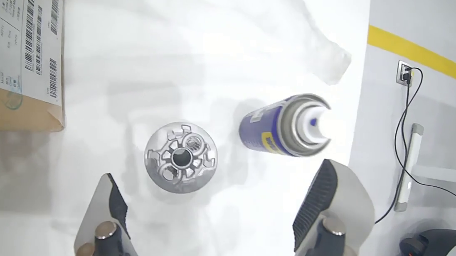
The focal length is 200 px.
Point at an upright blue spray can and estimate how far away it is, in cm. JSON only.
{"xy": [286, 126], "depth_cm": 13.2}
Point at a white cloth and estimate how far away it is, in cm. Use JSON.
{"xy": [213, 37], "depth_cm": 20.5}
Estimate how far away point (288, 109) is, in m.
0.132
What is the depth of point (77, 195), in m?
0.201
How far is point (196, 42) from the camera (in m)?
0.203
